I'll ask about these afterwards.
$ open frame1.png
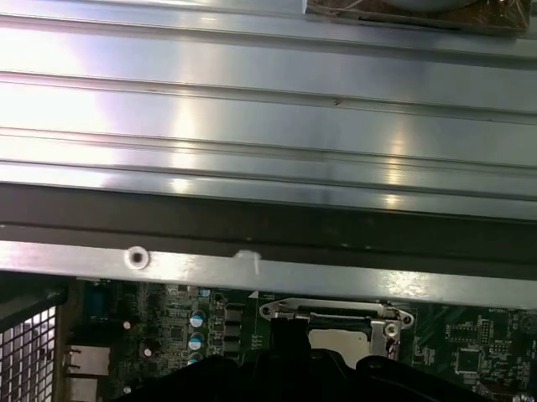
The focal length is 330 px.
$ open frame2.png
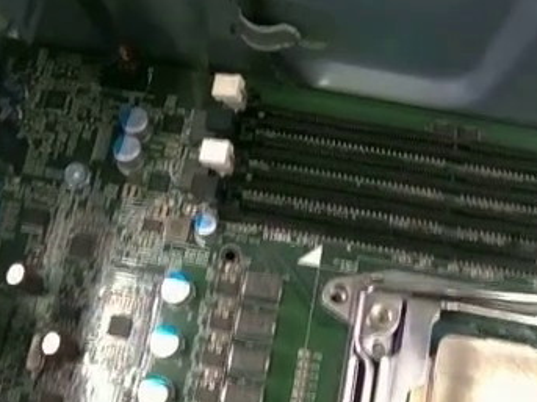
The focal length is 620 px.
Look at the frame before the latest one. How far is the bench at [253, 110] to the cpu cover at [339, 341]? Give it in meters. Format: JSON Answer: {"estimate_m": 0.166}
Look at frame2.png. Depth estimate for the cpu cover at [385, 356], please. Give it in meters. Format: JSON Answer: {"estimate_m": 0.167}
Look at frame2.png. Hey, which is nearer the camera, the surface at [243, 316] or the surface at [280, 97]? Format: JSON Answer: {"estimate": "surface at [243, 316]"}
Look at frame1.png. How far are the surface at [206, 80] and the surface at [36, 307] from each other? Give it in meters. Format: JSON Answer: {"estimate_m": 0.171}
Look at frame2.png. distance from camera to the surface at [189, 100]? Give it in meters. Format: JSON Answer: {"estimate_m": 0.195}
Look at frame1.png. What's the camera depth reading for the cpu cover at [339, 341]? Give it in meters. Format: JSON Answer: {"estimate_m": 0.213}
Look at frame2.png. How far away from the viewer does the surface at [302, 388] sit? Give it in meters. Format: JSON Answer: {"estimate_m": 0.167}
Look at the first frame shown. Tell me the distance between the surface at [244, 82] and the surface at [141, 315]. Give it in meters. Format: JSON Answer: {"estimate_m": 0.176}
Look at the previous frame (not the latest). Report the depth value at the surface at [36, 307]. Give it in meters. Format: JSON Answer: {"estimate_m": 0.164}
